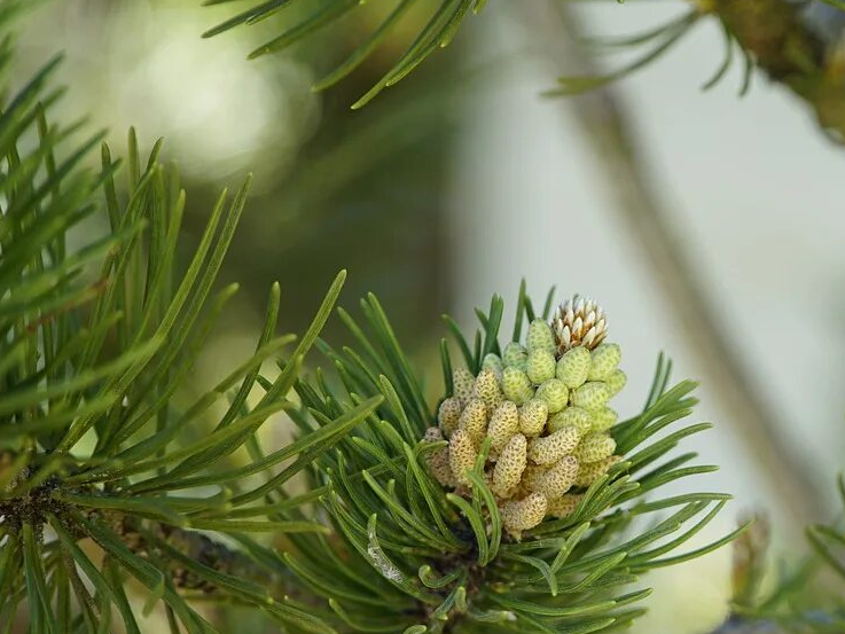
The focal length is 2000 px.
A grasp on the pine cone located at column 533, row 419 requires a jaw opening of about 3.2 cm.
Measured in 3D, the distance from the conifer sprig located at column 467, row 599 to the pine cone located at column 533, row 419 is 3.8 cm.
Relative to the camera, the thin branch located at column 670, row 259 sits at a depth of 66.2 cm.
